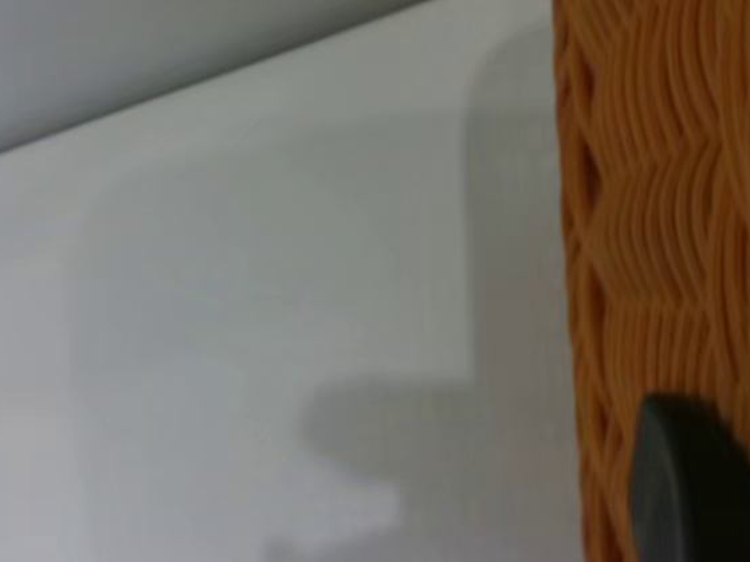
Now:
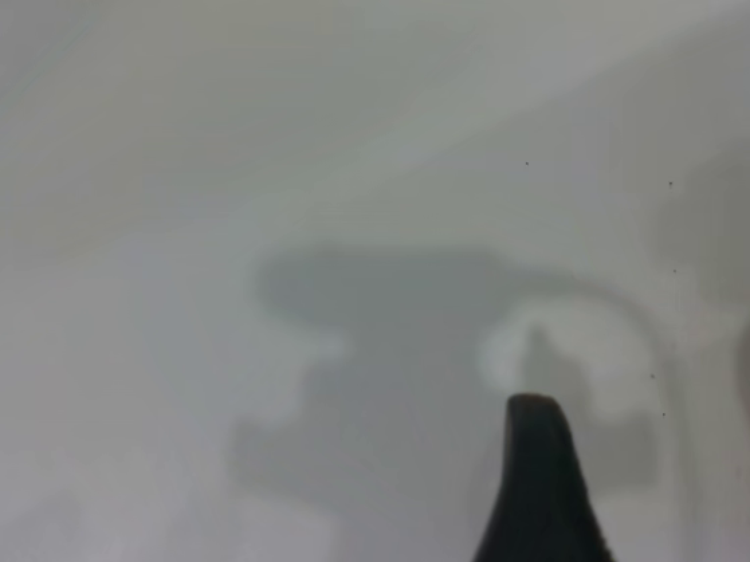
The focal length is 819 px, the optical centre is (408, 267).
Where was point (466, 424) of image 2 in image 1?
out of view
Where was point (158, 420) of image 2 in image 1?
out of view
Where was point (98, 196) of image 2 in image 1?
out of view
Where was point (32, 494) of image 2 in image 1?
out of view
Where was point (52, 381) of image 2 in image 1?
out of view
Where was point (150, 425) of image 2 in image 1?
out of view
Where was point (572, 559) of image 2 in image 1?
on the gripper
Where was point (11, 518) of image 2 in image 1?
out of view
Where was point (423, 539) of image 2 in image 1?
out of view
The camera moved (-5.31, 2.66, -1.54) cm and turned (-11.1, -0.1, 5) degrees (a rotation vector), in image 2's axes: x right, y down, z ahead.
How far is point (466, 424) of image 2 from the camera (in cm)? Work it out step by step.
In image 1: out of view, so can't triangulate
Estimated depth ≈ 27.6 cm
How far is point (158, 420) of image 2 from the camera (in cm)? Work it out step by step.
In image 1: out of view, so can't triangulate
Estimated depth ≈ 28.4 cm
